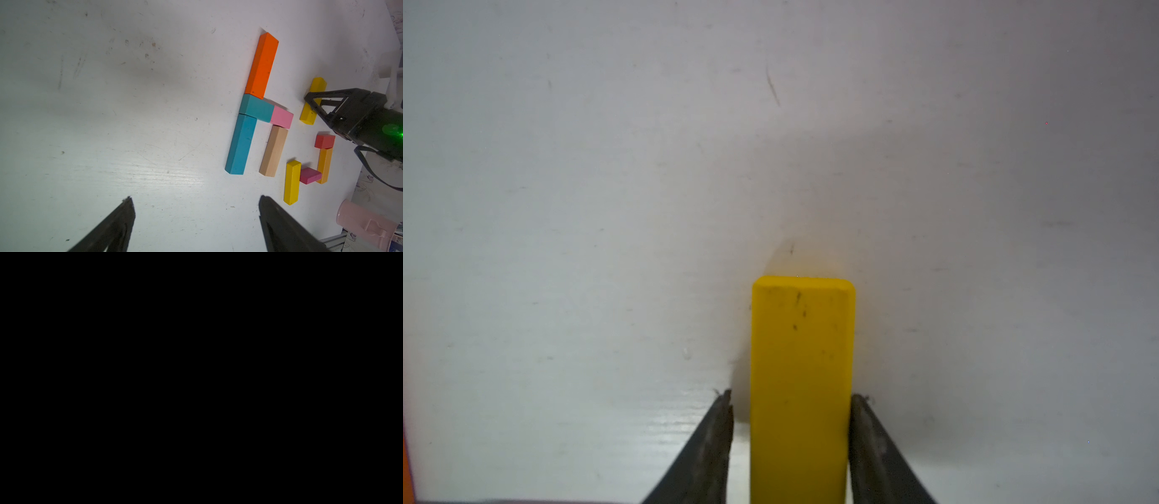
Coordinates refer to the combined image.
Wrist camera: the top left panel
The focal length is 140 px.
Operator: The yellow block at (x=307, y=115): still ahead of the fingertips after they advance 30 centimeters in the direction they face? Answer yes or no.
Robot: no
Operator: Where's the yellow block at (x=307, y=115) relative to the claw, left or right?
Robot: right
